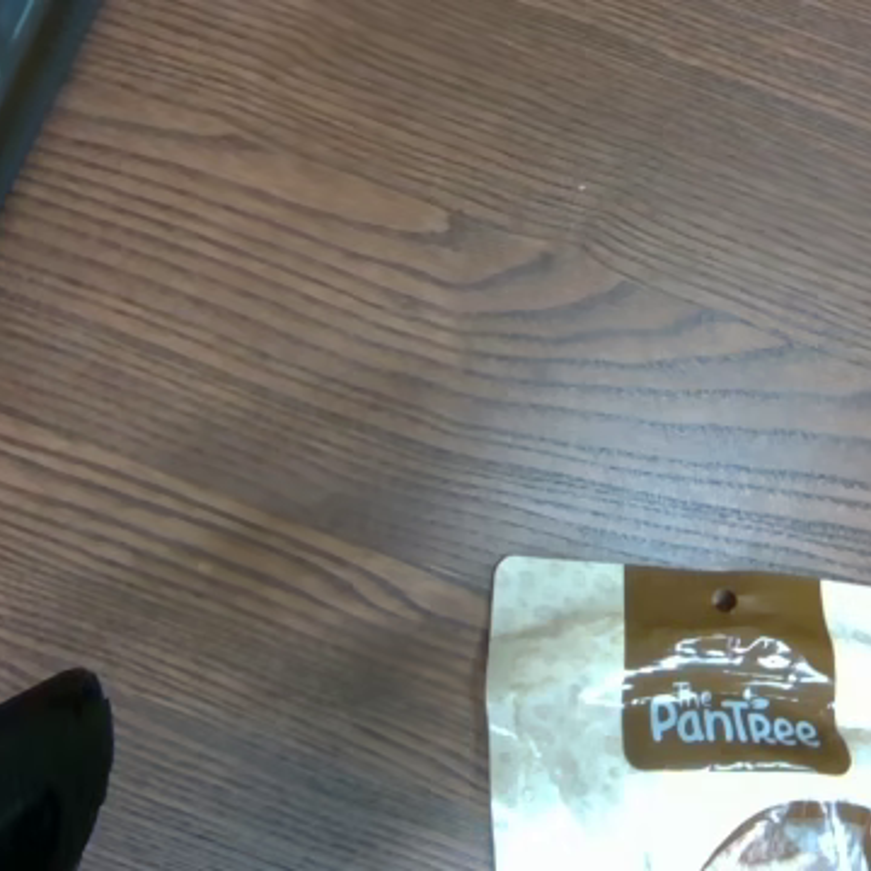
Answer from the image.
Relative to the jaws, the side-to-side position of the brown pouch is 65 mm to the right.
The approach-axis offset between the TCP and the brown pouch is 114 mm.
